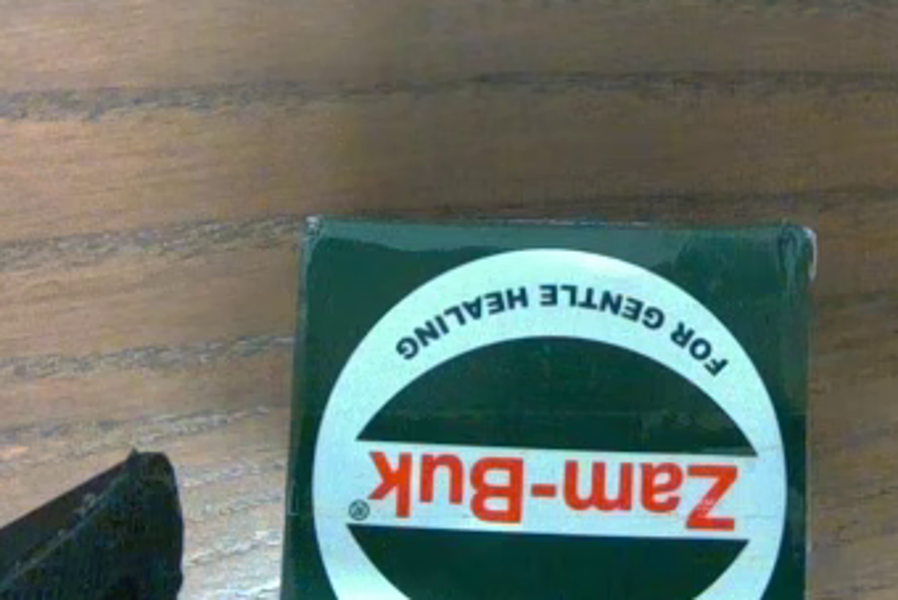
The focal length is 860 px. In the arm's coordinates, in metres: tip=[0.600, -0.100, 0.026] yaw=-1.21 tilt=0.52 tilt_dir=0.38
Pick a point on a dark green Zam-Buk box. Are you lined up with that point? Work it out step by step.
Dark green Zam-Buk box: pixel (545, 540)
Spot straight below the gripper: (556, 524)
Error right in the picture ~ -0.001 m
Error up in the picture ~ -0.002 m
Picture right, in the arm's axes = (cos(yaw), sin(yaw)) = (cos(-1.21), sin(-1.21)) = (0.353, -0.936)
Picture up, in the arm's axes = (-sin(yaw), cos(yaw)) = (0.936, 0.353)
Move = error right * picture right + error up * picture up = -0.001 * (0.353, -0.936) + (-0.002) * (0.936, 0.353) = (-0.002, 0.000) m
Goal = tip + move = (0.600, -0.100) + (-0.002, 0.000) = (0.598, -0.100) m
Distance to move = sqrt((-0.002)**2 + 0.000**2) = 0.002 m
Lined up (within 0.02 m)? 0.002 < 0.02, so yes
